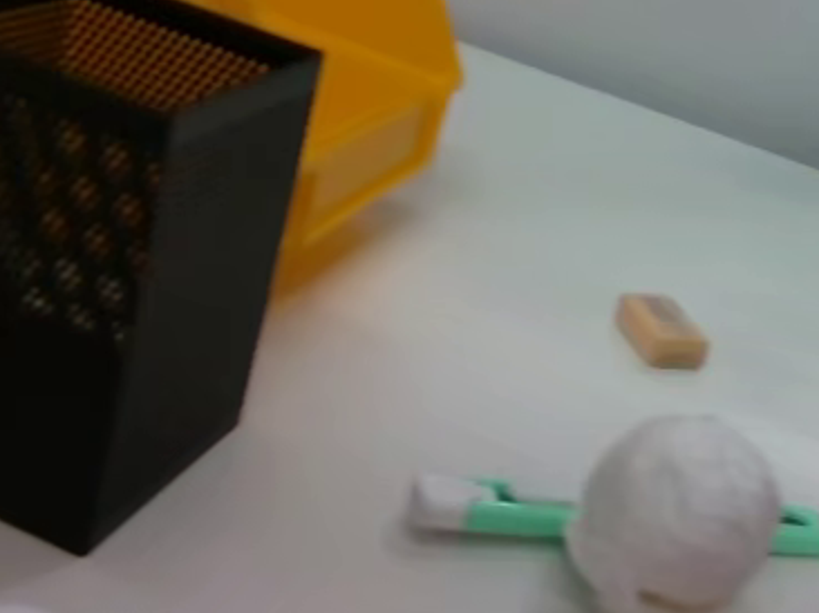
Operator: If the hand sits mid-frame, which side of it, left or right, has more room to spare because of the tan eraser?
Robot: left
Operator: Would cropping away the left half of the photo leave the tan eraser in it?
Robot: yes
